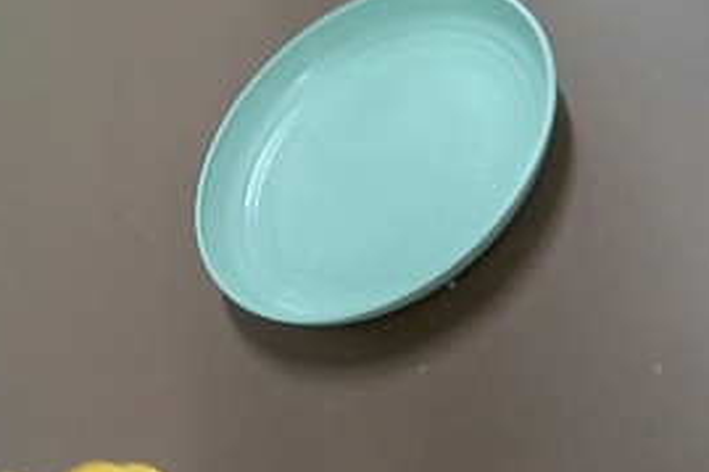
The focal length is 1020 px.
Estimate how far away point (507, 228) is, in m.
0.457
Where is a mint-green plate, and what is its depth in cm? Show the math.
Pixel: (383, 148)
Edge pixels: (231, 300), (522, 9)
Size in the image = sqrt((522 - 231)^2 + (300 - 9)^2) = 412 px
Real size ≈ 19.6 cm
Distance from the camera = focal length * real size / size in the image = 1020 * 19.6 / 412 = 48.5 cm
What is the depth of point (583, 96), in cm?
46.8
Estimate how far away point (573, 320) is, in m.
0.418
